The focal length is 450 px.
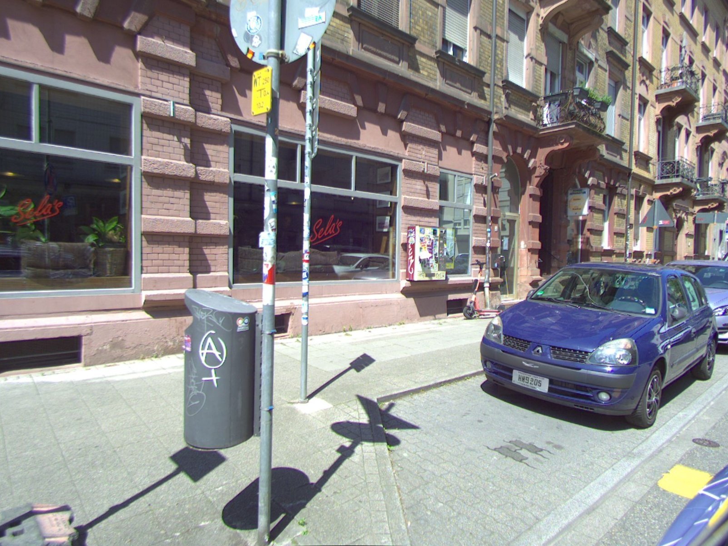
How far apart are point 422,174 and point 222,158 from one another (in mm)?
4278

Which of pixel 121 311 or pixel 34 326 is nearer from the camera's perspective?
pixel 34 326

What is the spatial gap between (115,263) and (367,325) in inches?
165

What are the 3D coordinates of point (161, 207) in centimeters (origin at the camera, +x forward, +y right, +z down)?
(561, -255, -80)

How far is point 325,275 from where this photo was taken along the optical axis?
25.2 feet

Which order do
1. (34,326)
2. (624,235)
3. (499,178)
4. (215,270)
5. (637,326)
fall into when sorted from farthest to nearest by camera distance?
(624,235)
(499,178)
(215,270)
(34,326)
(637,326)

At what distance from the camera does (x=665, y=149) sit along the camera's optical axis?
65.6ft

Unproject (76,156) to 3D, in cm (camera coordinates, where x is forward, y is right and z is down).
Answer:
(496, -323, -125)

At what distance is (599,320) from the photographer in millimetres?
4329

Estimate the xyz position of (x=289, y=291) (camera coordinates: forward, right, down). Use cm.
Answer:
(708, -118, 29)

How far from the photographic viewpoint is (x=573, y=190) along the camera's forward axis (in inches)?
510

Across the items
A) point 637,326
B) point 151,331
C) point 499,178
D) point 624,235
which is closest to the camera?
point 637,326

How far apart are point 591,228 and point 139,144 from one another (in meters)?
13.5

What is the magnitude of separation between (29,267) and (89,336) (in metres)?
0.93

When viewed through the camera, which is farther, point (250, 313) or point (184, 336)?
point (250, 313)

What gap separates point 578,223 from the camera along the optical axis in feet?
48.3

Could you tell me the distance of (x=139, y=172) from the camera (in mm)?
5408

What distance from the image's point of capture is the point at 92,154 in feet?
16.5

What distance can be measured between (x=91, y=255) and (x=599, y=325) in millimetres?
5496

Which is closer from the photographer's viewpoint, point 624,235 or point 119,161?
point 119,161

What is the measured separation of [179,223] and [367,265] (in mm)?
3572

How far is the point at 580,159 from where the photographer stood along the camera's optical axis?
1284cm

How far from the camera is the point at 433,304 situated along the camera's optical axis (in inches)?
368
